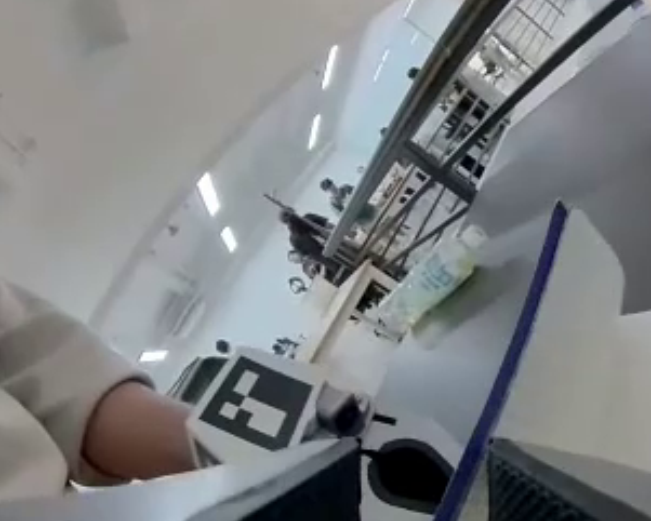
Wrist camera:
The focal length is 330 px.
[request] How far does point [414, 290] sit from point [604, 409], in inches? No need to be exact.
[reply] ~13 in
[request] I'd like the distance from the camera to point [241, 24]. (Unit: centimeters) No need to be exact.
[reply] ~291 cm
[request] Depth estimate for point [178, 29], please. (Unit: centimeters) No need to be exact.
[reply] ~277 cm
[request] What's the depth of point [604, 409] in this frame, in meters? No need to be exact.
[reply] ~0.13 m
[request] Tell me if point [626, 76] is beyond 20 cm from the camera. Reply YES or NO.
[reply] YES
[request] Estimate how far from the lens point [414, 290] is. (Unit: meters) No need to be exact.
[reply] ~0.47 m
